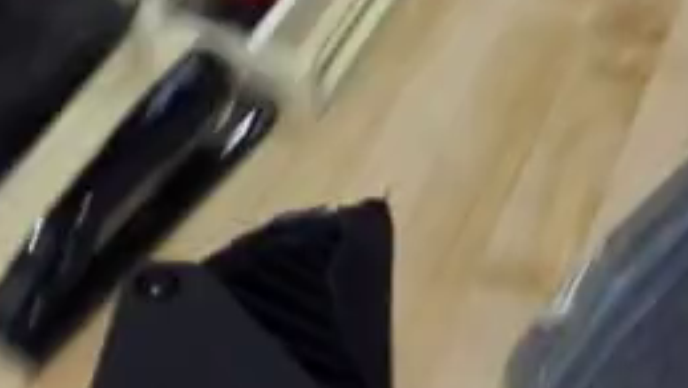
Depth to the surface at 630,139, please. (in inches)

20.2 in.

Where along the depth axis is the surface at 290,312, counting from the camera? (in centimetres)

13.7 cm.

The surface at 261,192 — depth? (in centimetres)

52.6 cm.

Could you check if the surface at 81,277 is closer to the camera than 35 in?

Yes.

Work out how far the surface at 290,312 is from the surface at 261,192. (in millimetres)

391 mm.

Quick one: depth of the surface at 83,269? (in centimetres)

48.4 cm.

